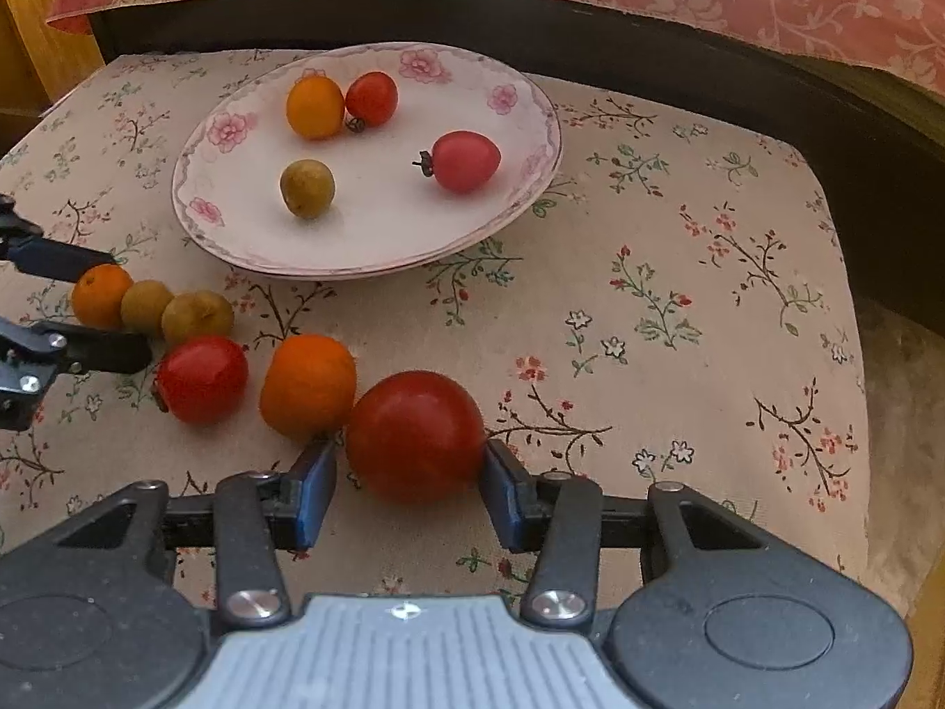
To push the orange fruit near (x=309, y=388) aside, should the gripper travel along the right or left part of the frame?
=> left
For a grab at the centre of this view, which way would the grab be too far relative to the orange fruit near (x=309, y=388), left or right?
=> right
